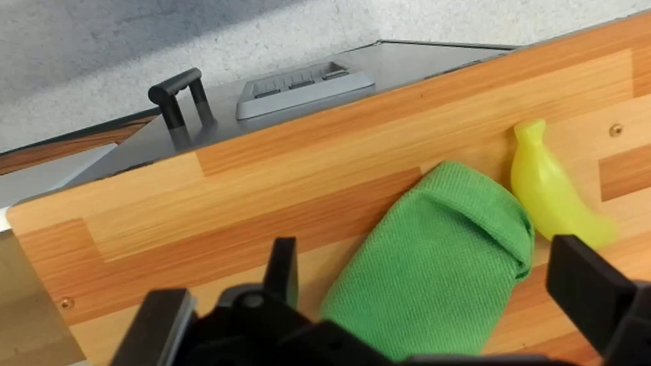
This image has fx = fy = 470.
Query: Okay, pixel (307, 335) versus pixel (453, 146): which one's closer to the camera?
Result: Pixel (307, 335).
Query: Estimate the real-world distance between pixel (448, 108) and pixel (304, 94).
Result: 130 millimeters.
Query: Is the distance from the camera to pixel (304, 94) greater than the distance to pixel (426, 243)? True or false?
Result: True.
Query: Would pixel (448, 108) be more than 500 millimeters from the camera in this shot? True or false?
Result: False.
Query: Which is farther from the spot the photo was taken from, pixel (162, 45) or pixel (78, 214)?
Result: Pixel (162, 45).
